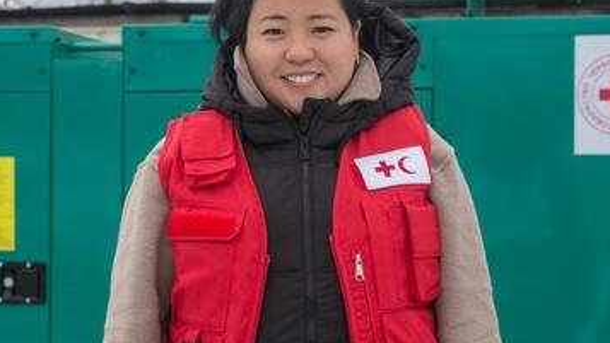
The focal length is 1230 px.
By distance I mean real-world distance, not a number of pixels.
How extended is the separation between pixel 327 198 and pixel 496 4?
4626 mm

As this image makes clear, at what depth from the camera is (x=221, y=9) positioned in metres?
2.46

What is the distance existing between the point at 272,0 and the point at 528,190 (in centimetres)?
183

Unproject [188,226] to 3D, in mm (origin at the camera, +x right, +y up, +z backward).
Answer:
(-209, -99, -2215)

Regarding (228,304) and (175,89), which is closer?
(228,304)

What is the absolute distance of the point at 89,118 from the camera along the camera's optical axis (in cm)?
418

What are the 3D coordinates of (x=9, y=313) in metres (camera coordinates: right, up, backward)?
(-1.01, -0.48, -4.21)

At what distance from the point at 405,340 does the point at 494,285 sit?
1.84 meters

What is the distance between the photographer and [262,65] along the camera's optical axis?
233cm

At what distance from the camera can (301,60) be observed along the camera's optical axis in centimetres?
230

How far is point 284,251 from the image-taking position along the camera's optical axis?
7.24 ft

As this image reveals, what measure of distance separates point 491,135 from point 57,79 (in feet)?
4.84

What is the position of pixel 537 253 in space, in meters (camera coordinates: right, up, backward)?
(0.75, -0.27, -3.96)

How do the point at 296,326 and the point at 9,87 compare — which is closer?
the point at 296,326

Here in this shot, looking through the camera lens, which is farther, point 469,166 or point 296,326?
point 469,166

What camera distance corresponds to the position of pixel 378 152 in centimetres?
228

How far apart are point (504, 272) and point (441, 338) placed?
68.4 inches

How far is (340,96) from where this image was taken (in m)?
2.35

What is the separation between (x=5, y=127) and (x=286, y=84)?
2.15m

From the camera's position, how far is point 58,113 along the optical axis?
4.21 m

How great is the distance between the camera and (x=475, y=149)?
398 cm
